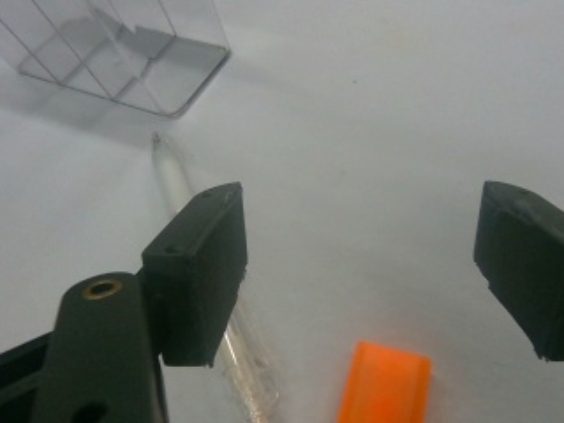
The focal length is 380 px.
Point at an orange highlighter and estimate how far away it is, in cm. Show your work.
Location: (385, 397)
Edge pixels: (347, 380), (425, 399)
Size in pixels = √((425 - 347)² + (399 - 380)²) = 80 px
Physical size ≈ 2.3 cm
Distance = focal length × physical size / size in pixels = 380 × 2.3 / 80 = 10.9 cm
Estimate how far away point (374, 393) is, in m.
0.112
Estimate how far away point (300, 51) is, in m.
0.219
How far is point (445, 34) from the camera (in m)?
0.216
